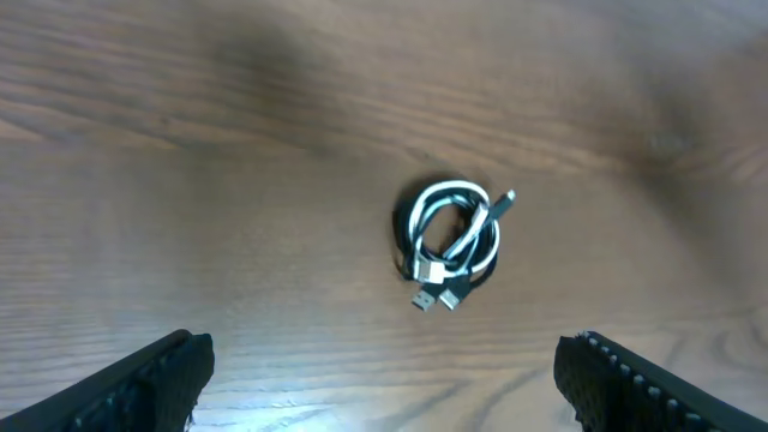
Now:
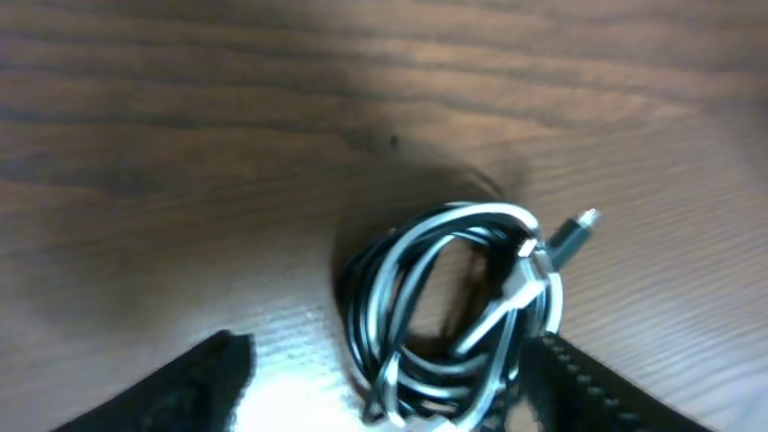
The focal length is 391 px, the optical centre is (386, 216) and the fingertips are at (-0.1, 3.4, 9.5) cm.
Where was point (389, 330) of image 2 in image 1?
[418, 227]
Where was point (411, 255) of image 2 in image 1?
[431, 199]
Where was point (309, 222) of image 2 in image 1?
[384, 183]
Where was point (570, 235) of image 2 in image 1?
[503, 201]
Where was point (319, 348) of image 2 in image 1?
[382, 243]
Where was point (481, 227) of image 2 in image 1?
[463, 196]
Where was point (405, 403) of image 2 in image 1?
[422, 256]
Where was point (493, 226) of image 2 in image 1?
[468, 196]
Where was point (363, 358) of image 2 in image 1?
[404, 243]
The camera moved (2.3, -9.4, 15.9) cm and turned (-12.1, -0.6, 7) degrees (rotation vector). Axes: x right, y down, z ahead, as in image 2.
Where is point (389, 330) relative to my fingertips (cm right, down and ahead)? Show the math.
Match in image 1: (418, 227)
Lens distortion: small
Without the rotation = (418, 227) rotated by (12.1, 0.6, -7) degrees = (419, 139)
Parallax in y = 139 − 330 = -191 px
Pixels from centre = 139 − 216 = -77 px
Depth = (focal length × move down − pixels from centre × move ahead) / parallax = (391 × (-9.4) − (-77) × 15.9) / (-191) = (-3675.4 − (-1224.3)) / (-191) = -2451.1 / (-191) = 12.8 cm
Right of the camera = (x − centre x) × depth / focal length = (389 − 386) × 12.8 / 391 = 0.1 cm
Down from the camera = (y − centre y) × depth / focal length = (330 − 216) × 12.8 / 391 = 3.7 cm
From the fingertips = (right, down, depth) − fingertips = (0.1, 3.7, 12.8) − (-0.1, 3.4, 9.5) = (0.2, 0.3, 3.3) cm
Between the fingers? no
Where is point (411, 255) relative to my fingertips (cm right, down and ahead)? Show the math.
Match in image 1: (431, 199)
Lens distortion: small
Without the rotation = (431, 199) rotated by (12.1, 0.6, -7) degrees = (429, 108)
Parallax in y = 108 − 255 = -147 px
Pixels from centre = 108 − 216 = -108 px
Depth = (focal length × move down − pixels from centre × move ahead) / parallax = (391 × (-9.4) − (-108) × 15.9) / (-147) = (-3675.4 − (-1717.2)) / (-147) = -1958.2 / (-147) = 13.3 cm
Right of the camera = (x − centre x) × depth / focal length = (411 − 386) × 13.3 / 391 = 0.9 cm
Down from the camera = (y − centre y) × depth / focal length = (255 − 216) × 13.3 / 391 = 1.3 cm
From the fingertips = (right, down, depth) − fingertips = (0.9, 1.3, 13.3) − (-0.1, 3.4, 9.5) = (1.0, -2.1, 3.8) cm
Between the fingers? no
